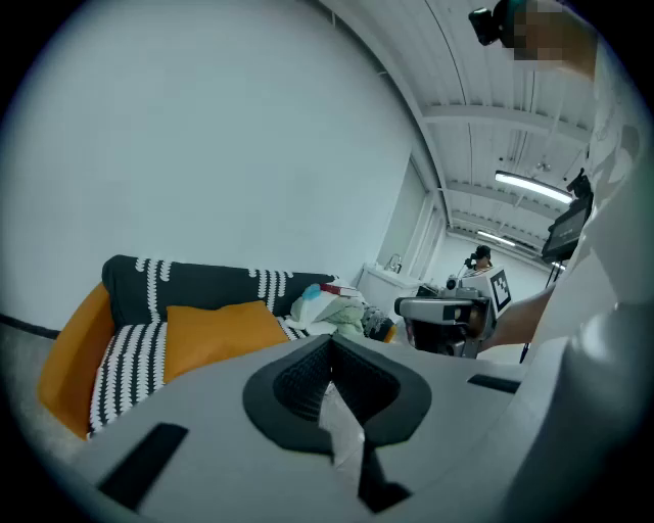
> camera to pixel (x=368, y=336) distance pls
1) 3 feet
2) 7 feet
1
> Is pixel (x=369, y=160) nearer the camera than pixel (x=411, y=269) is?
1) Yes
2) No
1
> Are the camera and the pillow located at (x=220, y=333) separated by more than 1 foot?
1) Yes
2) No
1
> Give me the range from the camera to pixel (x=383, y=279).
1) 9 feet
2) 5 feet
3) 2 feet
4) 3 feet
2
> In the actual world, pixel (x=411, y=269) is how far from the pillow located at (x=220, y=333)?
1) 11 feet
2) 23 feet
3) 5 feet
4) 2 feet
1
> How big is the depth gap between pixel (x=420, y=260) and pixel (x=374, y=192)?
1) 10 feet
2) 7 feet
2
